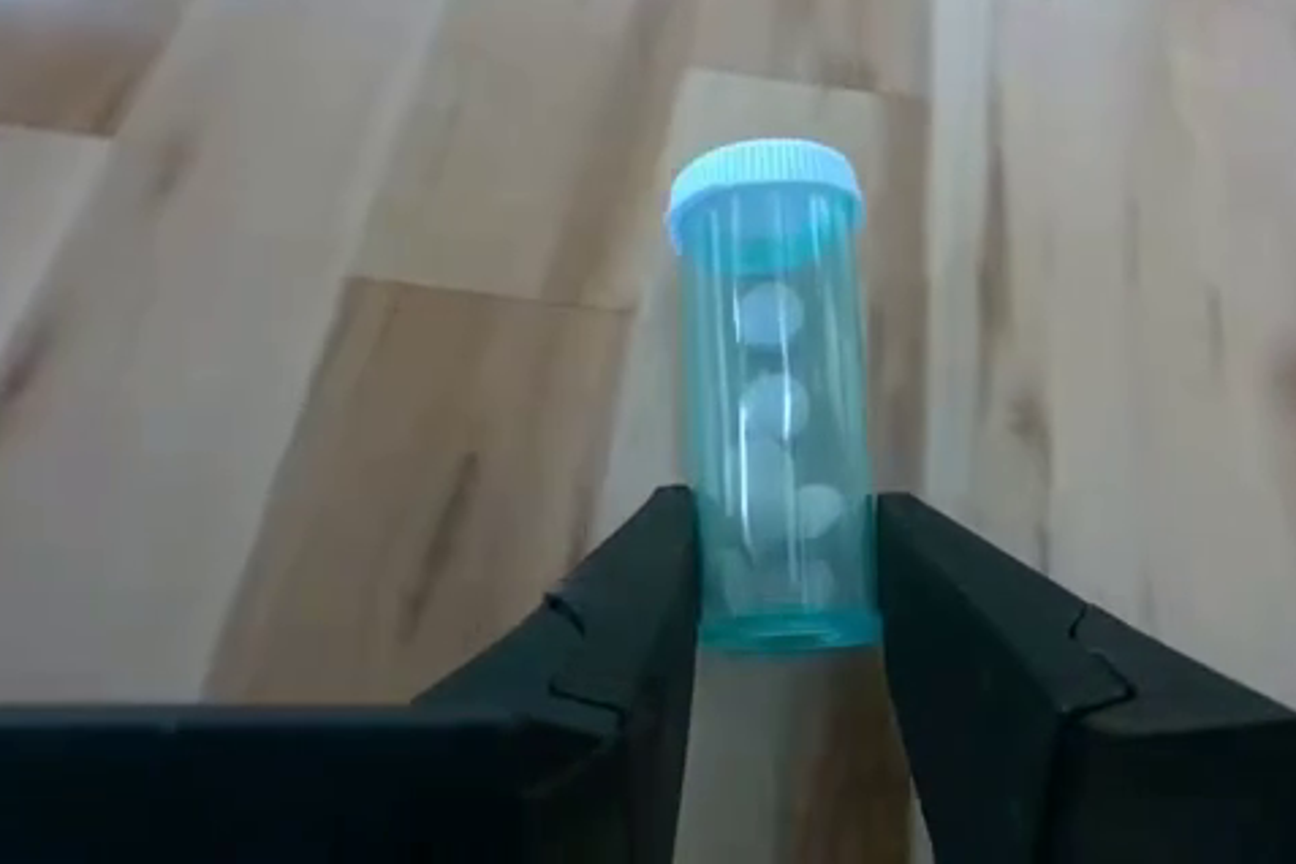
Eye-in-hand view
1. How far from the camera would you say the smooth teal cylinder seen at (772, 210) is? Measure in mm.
Approximately 114 mm.
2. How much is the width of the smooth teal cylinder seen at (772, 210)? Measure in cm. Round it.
Approximately 2 cm.
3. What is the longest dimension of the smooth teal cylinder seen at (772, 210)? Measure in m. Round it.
Approximately 0.06 m.
